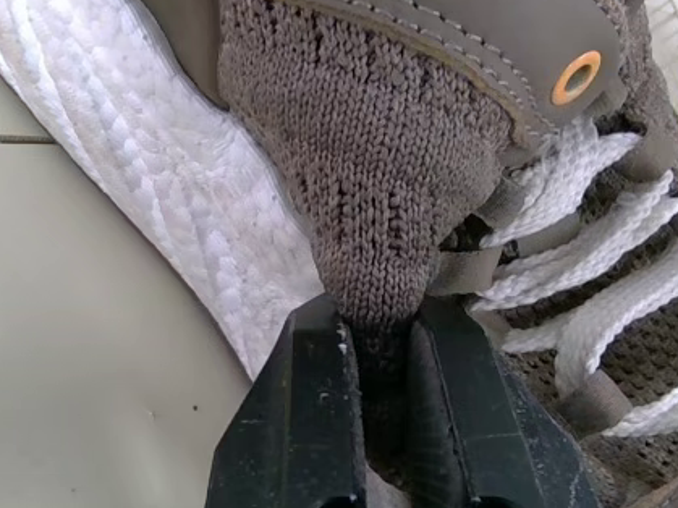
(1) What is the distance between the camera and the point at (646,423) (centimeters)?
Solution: 9.6 cm.
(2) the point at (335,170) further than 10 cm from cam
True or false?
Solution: False.
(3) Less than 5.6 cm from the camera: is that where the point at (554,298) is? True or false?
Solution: False.
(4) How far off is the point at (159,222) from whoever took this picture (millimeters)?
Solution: 115 mm.
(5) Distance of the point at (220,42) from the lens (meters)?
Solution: 0.088 m.
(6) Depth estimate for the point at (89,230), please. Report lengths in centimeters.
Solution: 11.5 cm.
